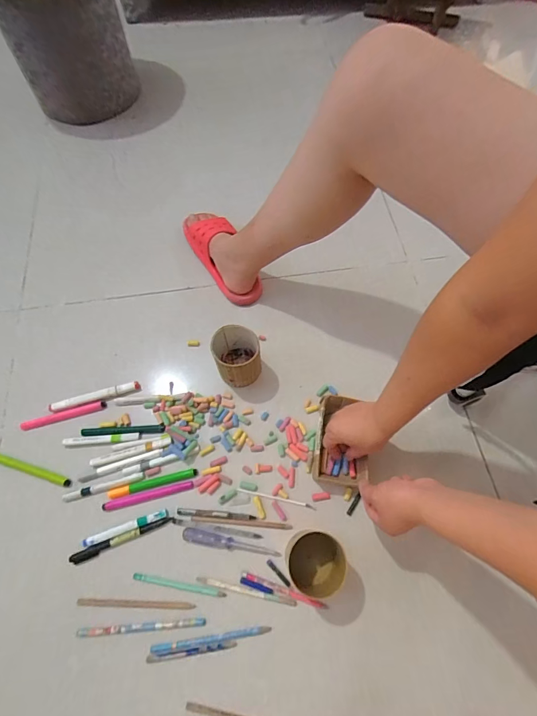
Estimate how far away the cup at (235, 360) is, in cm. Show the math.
Edge pixels: (235, 324), (235, 388)
Physical size across the line of sight ≈ 11.0 cm
Size in pixels = 388 − 324 = 64 px
Focal length ≈ 380 px
Depth = focal length × physical size ÷ size in pixels = 380 × 11.0 ÷ 64 = 65.3 cm
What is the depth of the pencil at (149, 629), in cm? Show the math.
Edge pixels: (75, 634), (206, 621)
Physical size across the line of sight ≈ 18.2 cm
Size in pixels = √((206 − 75)² + (634 − 621)²) = 132 px
Depth = focal length × physical size ÷ size in pixels = 380 × 18.2 ÷ 132 = 52.4 cm
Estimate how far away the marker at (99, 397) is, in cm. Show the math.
Edge pixels: (48, 410), (140, 385)
Physical size across the line of sight ≈ 16.9 cm
Size in pixels = √((140 − 48)² + (410 − 385)²) = 95 px
Depth = focal length × physical size ÷ size in pixels = 380 × 16.9 ÷ 95 = 67.6 cm
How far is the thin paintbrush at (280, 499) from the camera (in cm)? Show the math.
Edge pixels: (235, 489), (314, 508)
Physical size across the line of sight ≈ 13.1 cm
Size in pixels = √((314 − 235)² + (508 − 489)²) = 81 px
Depth = focal length × physical size ÷ size in pixels = 380 × 13.1 ÷ 81 = 61.5 cm
